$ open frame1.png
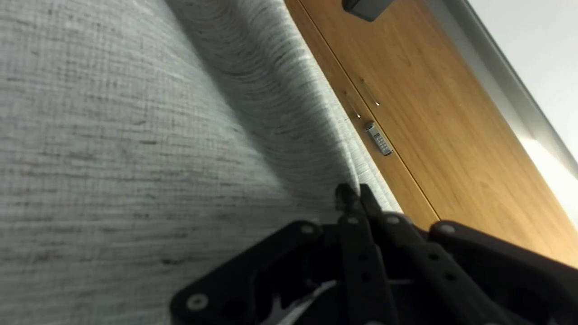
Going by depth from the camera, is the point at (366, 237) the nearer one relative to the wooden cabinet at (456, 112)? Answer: yes
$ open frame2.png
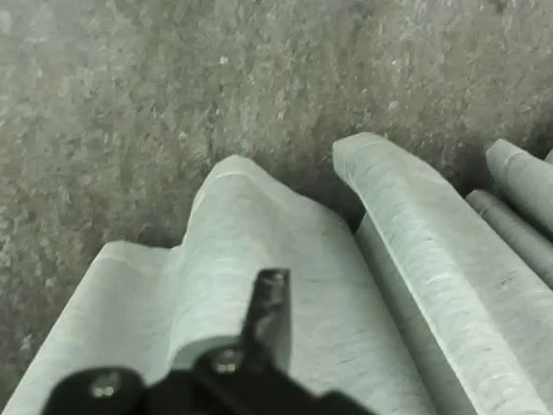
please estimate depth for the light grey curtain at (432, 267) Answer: about 58.8 centimeters
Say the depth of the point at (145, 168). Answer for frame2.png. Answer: about 128.0 centimeters
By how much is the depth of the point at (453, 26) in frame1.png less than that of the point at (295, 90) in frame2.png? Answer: 23.0 centimeters
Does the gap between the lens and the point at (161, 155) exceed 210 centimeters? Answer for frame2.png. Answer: no
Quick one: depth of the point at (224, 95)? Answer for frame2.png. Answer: about 125.6 centimeters
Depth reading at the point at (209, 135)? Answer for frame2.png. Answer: about 127.1 centimeters
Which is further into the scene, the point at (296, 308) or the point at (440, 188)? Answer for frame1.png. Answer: the point at (440, 188)
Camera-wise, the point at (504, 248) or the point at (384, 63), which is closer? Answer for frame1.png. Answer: the point at (504, 248)
